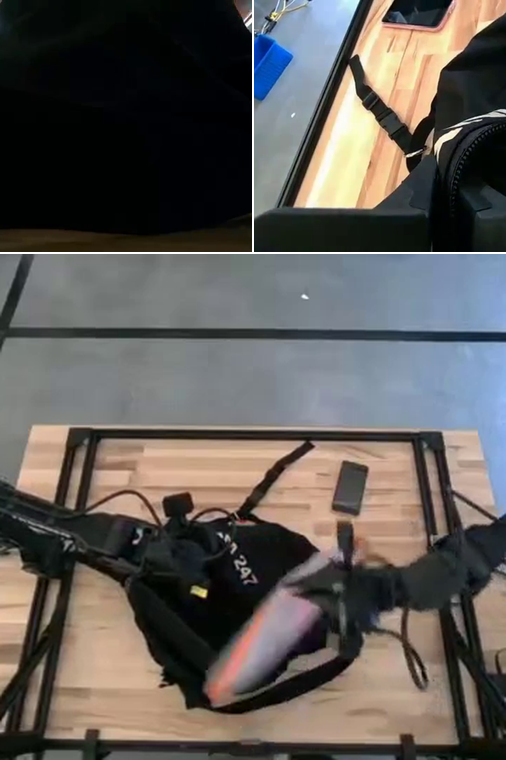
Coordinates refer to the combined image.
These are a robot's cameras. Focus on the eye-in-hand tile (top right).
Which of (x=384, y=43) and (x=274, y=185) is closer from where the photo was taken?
(x=384, y=43)

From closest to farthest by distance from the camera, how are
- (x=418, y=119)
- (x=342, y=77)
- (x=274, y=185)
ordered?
(x=418, y=119)
(x=342, y=77)
(x=274, y=185)

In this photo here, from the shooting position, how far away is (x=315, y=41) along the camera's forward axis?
8.246 feet

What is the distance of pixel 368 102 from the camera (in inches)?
16.92

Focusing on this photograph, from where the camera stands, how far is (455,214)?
71mm

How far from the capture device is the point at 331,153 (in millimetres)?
441

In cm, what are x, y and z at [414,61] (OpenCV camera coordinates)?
(6.4, -11.9, 41.2)

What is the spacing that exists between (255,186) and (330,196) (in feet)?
6.305

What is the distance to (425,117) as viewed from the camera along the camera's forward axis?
1.144 feet

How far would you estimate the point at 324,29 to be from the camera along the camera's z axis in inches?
99.05

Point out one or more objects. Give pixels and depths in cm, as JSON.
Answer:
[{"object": "black frame rail", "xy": [327, 105], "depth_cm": 51.0}, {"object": "buckle", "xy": [383, 114], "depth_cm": 39.6}, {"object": "flat dark phone-like slab", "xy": [418, 14], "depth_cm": 44.7}, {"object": "wooden table", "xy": [393, 70], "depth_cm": 43.4}]

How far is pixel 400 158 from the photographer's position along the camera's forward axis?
34.5 cm

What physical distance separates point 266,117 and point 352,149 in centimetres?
226.8

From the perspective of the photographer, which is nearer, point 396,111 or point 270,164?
point 396,111

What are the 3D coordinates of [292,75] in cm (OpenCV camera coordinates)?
(-88.2, -51.9, 249.0)

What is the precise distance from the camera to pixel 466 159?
0.262 ft

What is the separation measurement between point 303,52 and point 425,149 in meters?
2.529

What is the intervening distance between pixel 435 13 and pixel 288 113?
2027 mm
